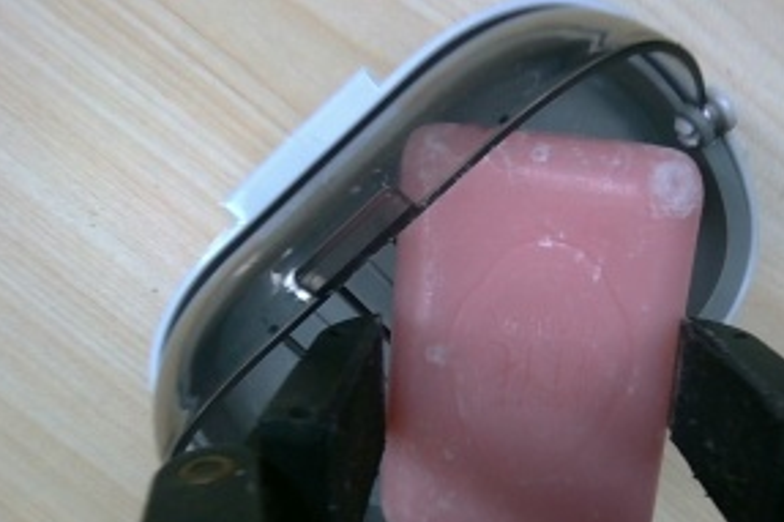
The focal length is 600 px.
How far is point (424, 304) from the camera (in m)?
0.093
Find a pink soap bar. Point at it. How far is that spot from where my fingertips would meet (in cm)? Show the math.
Where the fingertips would meet: pixel (524, 359), depth ≈ 11.2 cm
Pink soap bar: pixel (544, 277), depth ≈ 9.1 cm
Forward = object depth - fingertip depth = 9.1 - 11.2 = -2.1 cm
Right of the fingertips ≈ 0.2 cm
Down from the fingertips ≈ -1.4 cm
Total distance = √(forward² + right² + down²) = √((-2.1)² + 0.2² + (-1.4)²) = 2.5 cm
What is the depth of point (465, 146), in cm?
9.0
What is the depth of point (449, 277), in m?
0.092
